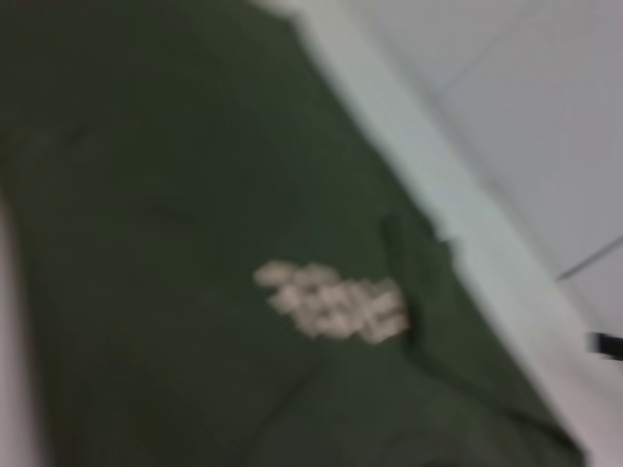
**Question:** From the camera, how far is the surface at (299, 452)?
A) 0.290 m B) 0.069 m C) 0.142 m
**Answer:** A)

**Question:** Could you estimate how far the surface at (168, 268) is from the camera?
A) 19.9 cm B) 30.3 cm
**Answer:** B)

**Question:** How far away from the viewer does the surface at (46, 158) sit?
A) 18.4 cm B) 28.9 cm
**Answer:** B)

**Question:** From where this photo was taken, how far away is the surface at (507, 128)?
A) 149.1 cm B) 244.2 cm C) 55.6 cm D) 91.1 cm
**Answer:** D)

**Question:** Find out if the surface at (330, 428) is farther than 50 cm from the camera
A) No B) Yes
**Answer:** A)

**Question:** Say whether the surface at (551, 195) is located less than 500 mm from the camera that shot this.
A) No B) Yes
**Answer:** A)

